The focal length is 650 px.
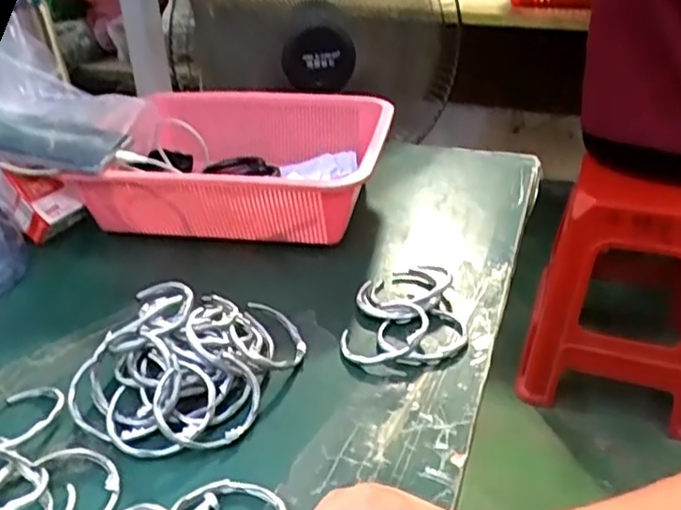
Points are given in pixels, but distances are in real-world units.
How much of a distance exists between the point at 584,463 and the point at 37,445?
4.017 ft

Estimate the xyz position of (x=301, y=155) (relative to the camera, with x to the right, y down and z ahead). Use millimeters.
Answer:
(-46, -116, 760)

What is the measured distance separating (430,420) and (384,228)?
0.832 feet

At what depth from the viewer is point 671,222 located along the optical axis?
119.0 centimetres

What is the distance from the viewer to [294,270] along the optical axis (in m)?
0.596

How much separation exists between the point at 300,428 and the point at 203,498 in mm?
78

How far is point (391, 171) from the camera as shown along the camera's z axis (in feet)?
2.255

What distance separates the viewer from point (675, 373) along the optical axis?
1.309 m

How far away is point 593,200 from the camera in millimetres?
1235

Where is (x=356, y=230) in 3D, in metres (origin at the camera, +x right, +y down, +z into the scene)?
(0.015, -0.024, 0.620)

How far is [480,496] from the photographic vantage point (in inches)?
47.59

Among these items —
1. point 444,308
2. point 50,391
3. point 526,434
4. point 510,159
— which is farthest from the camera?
point 526,434

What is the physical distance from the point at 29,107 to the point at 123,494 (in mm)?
427

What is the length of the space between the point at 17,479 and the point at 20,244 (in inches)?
10.52

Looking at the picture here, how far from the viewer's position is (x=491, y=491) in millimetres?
1226

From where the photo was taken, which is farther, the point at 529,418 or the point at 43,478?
the point at 529,418

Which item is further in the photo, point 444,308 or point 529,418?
point 529,418

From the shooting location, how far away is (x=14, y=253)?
0.580 m

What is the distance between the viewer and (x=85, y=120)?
0.639 m

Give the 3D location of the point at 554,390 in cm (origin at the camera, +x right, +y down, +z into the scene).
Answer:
(47.2, 29.9, 144.2)

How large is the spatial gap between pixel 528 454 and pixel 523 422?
9.0cm

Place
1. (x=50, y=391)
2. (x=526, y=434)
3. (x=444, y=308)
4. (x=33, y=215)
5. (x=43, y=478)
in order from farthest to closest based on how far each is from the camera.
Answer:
(x=526, y=434), (x=33, y=215), (x=444, y=308), (x=50, y=391), (x=43, y=478)

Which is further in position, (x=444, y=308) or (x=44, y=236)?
(x=44, y=236)
